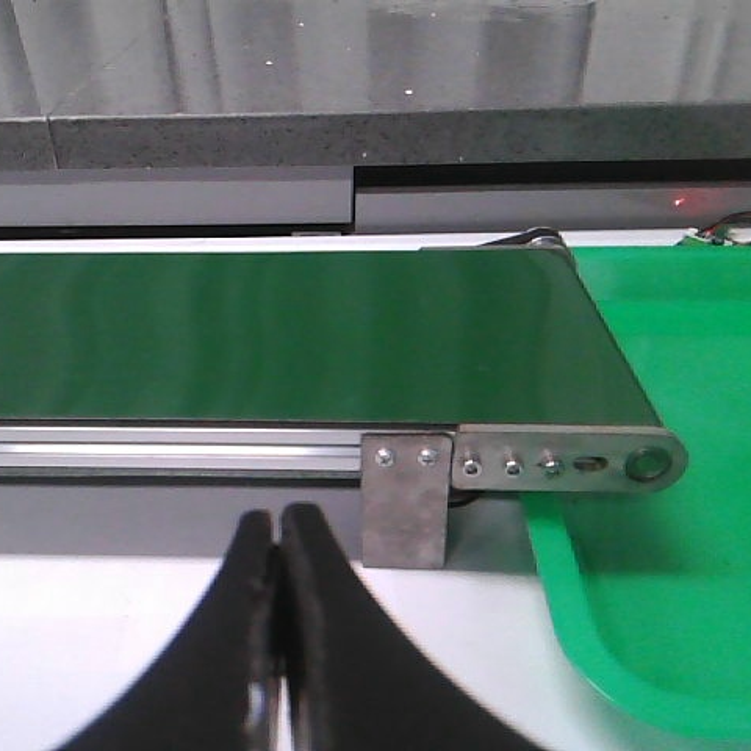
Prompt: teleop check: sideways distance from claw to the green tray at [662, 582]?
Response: 14.6 cm to the right

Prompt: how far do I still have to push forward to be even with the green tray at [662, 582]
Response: 15.4 cm

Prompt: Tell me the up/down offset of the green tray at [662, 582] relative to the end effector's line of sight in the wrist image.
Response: 11.6 cm down

